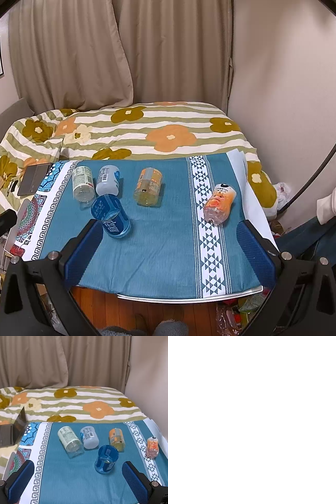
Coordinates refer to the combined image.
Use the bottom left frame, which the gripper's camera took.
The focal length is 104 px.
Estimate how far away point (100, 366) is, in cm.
125.8
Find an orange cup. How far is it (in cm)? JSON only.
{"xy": [116, 439], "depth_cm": 37.0}
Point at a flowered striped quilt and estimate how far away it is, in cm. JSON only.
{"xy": [62, 400], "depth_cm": 102.6}
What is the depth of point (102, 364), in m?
1.234
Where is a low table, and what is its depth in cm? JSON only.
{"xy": [72, 490], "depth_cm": 28.9}
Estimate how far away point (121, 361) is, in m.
1.189
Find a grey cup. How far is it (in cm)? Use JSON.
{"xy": [89, 438], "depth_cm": 37.2}
